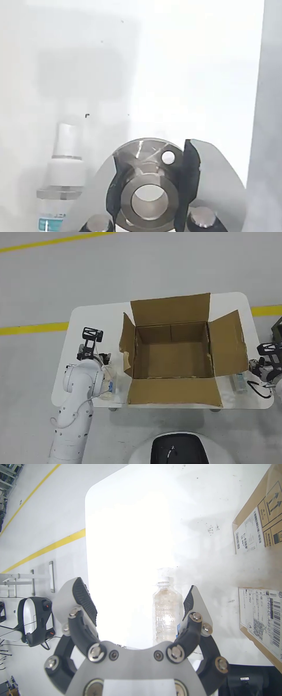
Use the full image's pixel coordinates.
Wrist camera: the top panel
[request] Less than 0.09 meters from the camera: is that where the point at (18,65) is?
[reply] No
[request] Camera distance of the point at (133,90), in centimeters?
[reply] Its depth is about 21 centimeters.
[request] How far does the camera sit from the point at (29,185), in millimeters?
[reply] The depth is 202 millimeters.
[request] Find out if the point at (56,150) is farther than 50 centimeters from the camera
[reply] No
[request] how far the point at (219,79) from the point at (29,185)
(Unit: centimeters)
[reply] I get 17 centimeters.
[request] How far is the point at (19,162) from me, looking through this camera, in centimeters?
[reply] Roughly 21 centimeters from the viewpoint.
